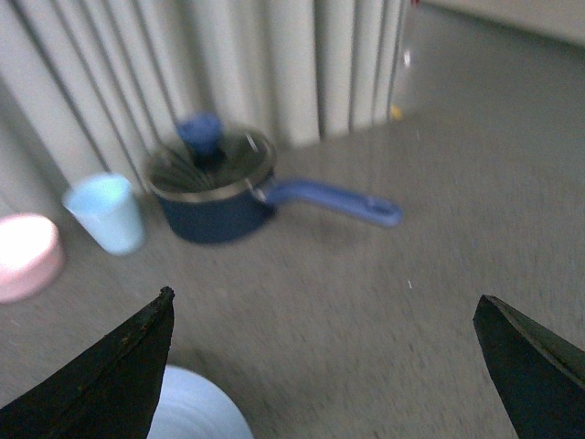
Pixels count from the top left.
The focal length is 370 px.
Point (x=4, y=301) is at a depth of 45 centimetres.
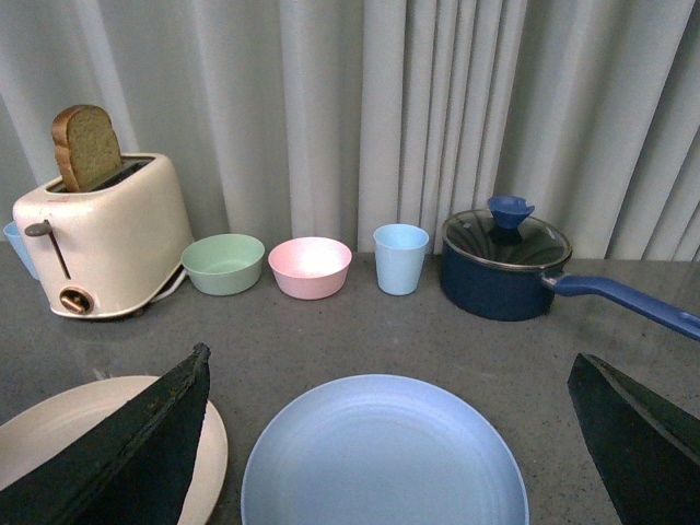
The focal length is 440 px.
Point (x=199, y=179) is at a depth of 70 centimetres.
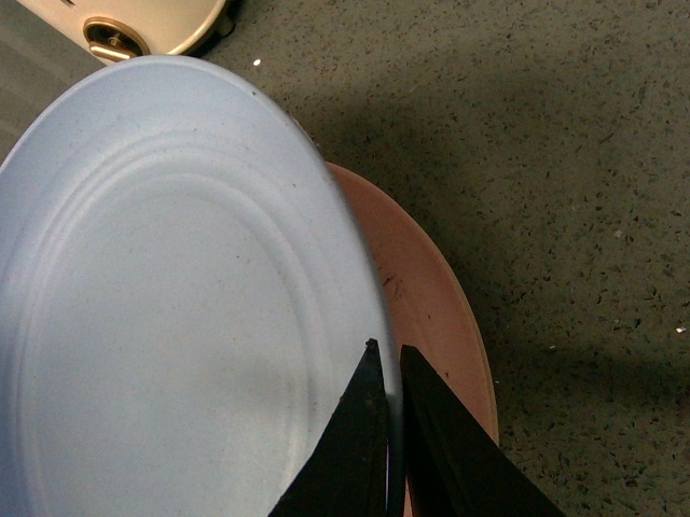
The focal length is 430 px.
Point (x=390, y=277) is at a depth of 15 centimetres.
